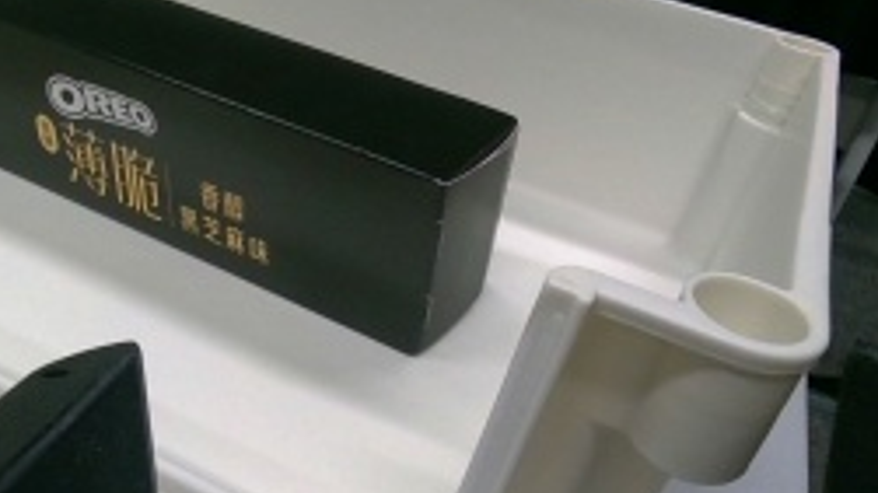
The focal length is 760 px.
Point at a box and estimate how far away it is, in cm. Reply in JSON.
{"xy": [208, 138], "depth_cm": 20.0}
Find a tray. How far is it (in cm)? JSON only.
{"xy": [589, 424], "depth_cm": 11.5}
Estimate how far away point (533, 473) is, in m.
0.127
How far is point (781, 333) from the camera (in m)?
0.100
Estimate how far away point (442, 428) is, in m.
0.191
